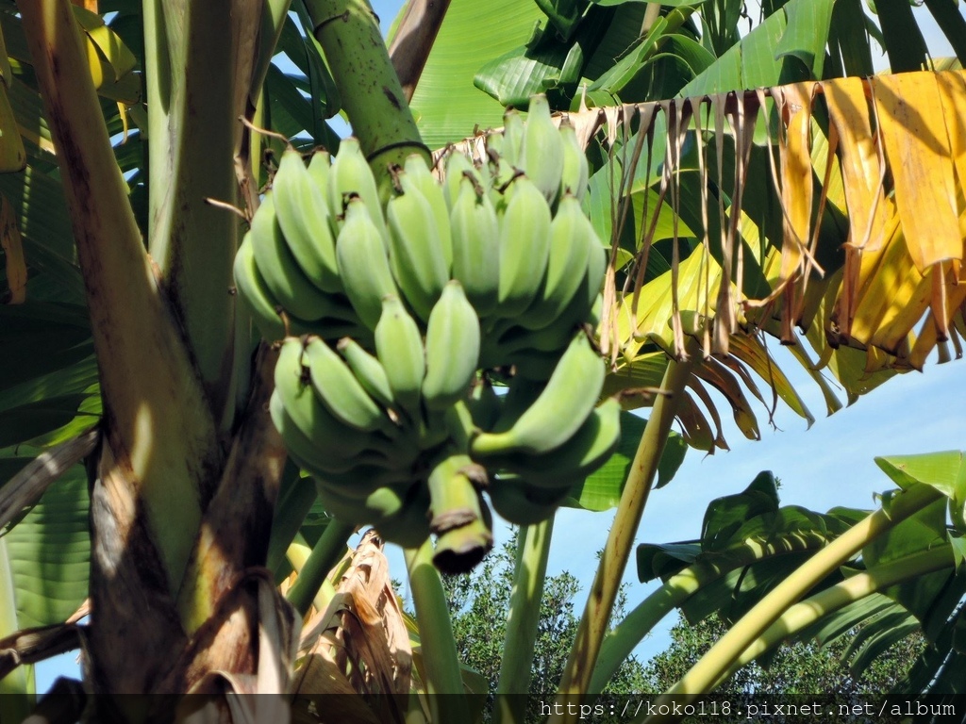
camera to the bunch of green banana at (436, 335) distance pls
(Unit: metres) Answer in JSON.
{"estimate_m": 1.28}

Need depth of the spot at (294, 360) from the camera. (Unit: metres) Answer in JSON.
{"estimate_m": 1.31}

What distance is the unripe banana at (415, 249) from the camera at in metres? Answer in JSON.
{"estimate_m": 1.32}

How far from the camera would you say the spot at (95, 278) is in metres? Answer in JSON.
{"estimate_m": 1.61}

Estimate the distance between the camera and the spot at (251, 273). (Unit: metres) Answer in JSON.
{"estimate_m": 1.40}

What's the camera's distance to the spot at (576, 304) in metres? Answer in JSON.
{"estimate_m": 1.38}

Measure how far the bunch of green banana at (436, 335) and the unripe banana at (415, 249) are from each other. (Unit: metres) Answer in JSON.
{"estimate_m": 0.09}

